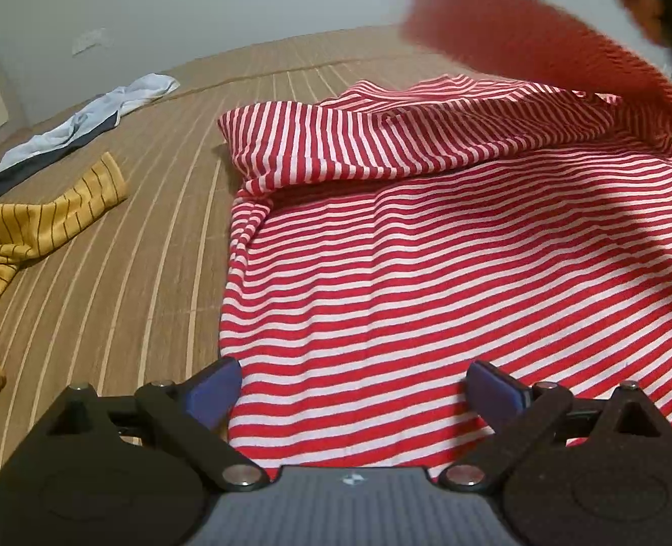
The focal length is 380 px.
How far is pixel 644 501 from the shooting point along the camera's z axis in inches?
1.59

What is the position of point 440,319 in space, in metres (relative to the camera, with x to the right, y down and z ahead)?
(0.048, 0.022, 0.171)

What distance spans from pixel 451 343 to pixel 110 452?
14.0cm

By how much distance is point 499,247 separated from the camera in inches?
7.98

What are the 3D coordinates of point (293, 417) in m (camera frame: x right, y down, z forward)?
(-0.018, 0.058, 0.146)

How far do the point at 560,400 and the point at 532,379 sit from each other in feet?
0.205

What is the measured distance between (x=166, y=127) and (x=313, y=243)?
1.460ft

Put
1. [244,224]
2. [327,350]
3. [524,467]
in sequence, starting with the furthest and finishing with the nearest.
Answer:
[244,224] → [327,350] → [524,467]

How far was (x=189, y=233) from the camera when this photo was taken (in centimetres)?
26.7

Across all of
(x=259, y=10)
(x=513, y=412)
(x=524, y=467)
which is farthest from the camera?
(x=259, y=10)

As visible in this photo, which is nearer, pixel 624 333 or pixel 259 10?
pixel 624 333

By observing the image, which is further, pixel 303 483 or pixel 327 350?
pixel 327 350

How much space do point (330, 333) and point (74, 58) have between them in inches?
78.59

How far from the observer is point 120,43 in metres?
1.306

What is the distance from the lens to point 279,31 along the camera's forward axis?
1.429 m

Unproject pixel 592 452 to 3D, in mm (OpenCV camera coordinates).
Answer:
(52, 36, 57)

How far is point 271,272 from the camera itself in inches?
8.40

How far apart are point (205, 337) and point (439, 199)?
16.9 cm

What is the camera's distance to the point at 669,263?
0.168 m

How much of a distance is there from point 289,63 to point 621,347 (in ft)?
2.819

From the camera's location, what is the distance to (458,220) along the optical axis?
8.83 inches

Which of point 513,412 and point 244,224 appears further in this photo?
point 244,224

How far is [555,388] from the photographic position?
0.292 ft
